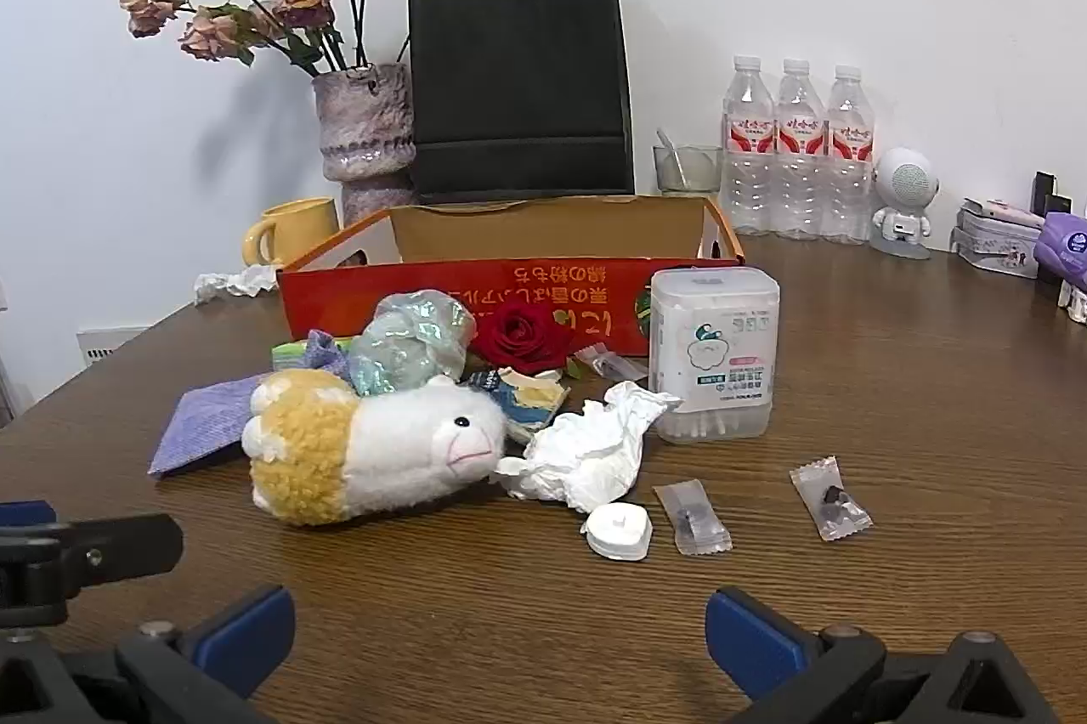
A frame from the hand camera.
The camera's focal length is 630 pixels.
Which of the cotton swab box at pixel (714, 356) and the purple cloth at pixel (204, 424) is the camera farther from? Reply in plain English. Of the cotton swab box at pixel (714, 356) and the purple cloth at pixel (204, 424), the one farther from the camera is the purple cloth.
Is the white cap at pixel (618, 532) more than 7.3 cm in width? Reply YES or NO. NO.
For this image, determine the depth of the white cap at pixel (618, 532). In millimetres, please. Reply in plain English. The white cap at pixel (618, 532) is at a depth of 256 mm.
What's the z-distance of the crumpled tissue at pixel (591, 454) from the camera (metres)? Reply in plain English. Along the camera's viewing axis, the crumpled tissue at pixel (591, 454) is 0.275 m out.
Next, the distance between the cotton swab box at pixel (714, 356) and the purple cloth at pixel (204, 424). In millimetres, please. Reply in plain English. A string stretched from the cotton swab box at pixel (714, 356) to the purple cloth at pixel (204, 424) would measure 291 mm.
